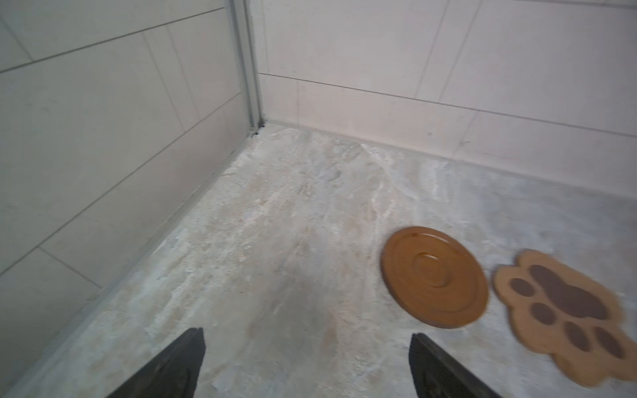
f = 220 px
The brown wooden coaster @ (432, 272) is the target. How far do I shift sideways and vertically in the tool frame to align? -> Right 13.6 cm and down 8.5 cm.
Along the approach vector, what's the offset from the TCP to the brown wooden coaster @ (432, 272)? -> Approximately 12.8 cm.
